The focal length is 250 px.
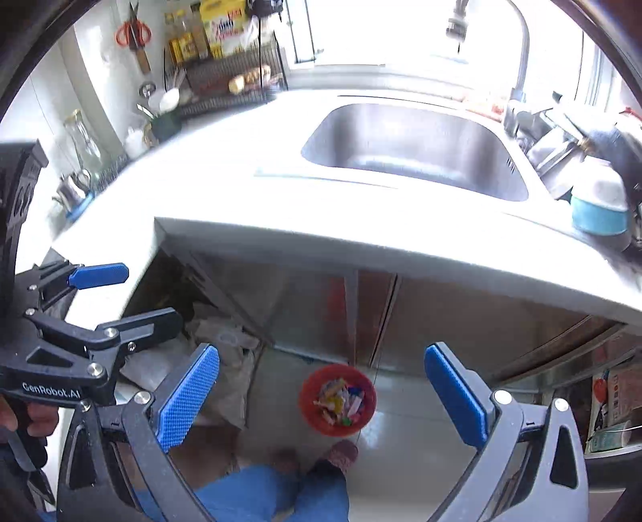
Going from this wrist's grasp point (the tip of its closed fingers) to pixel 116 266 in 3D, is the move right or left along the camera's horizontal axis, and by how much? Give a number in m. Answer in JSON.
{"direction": "left", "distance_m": 0.167}

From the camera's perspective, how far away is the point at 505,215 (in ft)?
0.783

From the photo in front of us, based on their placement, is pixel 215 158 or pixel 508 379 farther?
pixel 508 379

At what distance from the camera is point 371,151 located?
23.32 inches

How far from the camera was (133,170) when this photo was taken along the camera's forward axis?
462mm

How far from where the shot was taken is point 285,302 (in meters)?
0.483

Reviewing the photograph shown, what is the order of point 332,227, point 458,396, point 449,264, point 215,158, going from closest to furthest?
point 458,396 → point 449,264 → point 332,227 → point 215,158

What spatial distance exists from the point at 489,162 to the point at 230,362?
0.966m

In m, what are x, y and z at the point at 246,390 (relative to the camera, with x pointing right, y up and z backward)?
(-0.261, -0.401, -0.745)

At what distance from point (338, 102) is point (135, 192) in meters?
0.504

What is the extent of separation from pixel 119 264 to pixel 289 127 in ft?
1.305

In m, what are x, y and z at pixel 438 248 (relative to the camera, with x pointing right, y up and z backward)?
(0.116, 0.024, -0.225)

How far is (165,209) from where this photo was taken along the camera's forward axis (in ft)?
1.066

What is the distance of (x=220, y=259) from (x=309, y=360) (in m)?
0.648

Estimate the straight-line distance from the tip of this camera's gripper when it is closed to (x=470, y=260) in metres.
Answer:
0.176

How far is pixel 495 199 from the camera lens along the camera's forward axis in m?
0.252

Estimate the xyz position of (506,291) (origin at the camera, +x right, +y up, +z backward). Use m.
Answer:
(0.208, -0.021, -0.220)

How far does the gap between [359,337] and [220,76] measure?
856 millimetres

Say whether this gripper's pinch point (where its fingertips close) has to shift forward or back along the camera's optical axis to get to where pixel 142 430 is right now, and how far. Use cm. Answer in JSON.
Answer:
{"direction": "back", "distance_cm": 8.1}

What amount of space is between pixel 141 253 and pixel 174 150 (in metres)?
0.332

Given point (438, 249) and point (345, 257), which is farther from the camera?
point (345, 257)

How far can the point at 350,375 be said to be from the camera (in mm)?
737

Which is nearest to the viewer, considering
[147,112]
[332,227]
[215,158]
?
[332,227]

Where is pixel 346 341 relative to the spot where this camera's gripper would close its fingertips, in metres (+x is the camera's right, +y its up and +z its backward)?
(0.061, -0.140, -0.485)

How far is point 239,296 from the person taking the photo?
1.762ft

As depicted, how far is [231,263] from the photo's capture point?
39.4 centimetres
